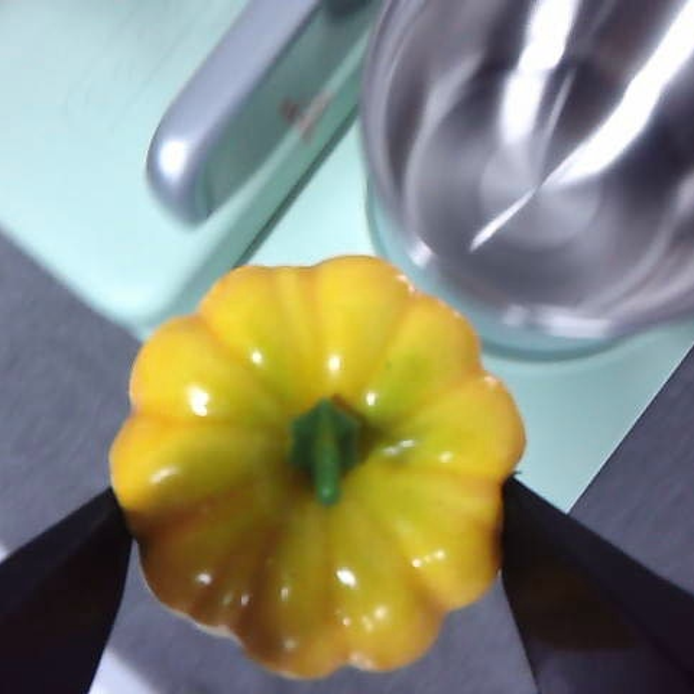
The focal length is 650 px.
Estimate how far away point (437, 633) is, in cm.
10.0
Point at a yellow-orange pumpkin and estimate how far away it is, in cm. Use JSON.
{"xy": [317, 456], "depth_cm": 9.9}
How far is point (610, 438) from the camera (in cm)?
28.2
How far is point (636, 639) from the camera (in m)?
0.074
